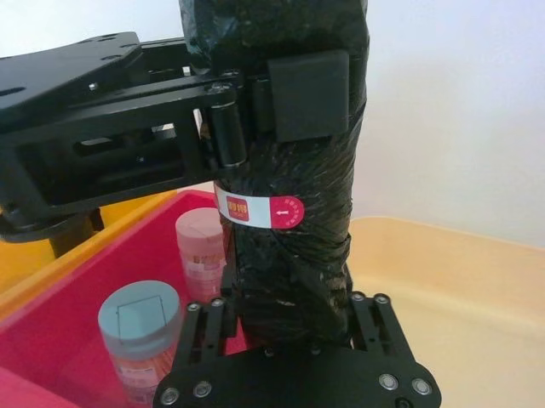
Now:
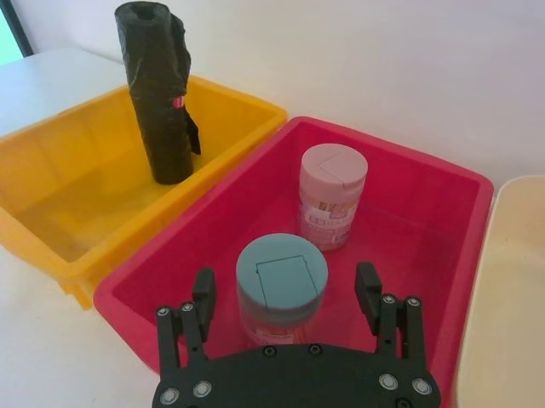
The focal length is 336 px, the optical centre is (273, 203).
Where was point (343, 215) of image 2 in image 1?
[216, 266]
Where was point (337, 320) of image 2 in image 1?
hidden
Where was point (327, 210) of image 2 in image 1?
[201, 262]
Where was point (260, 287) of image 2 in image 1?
[117, 324]
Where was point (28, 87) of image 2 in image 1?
out of view
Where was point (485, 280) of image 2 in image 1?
hidden
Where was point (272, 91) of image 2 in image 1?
hidden
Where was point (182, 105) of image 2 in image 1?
hidden
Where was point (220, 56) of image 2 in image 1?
hidden
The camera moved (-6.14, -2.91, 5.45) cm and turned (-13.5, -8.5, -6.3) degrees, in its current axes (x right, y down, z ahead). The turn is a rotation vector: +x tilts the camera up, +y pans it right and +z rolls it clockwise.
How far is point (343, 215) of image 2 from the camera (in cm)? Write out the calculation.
Match in image 1: (216, 266)
Lens distortion: small
Without the rotation = (216, 266) rotated by (13.5, 8.5, 6.3) degrees = (265, 182)
Disparity in x = 265 - 343 = -78 px
Pixels from centre = 265 - 273 = -8 px
Depth = (focal length × move right - pixels from centre × move ahead) / disparity = (336 × (-6.14) - (-8) × 5.45) / (-78) = (-2063.04 - (-43.6)) / (-78) = -2019.44 / (-78) = 25.9 cm
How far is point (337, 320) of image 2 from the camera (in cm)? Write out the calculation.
Match in image 1: hidden, so can't triangulate
Depth ≈ 24.7 cm
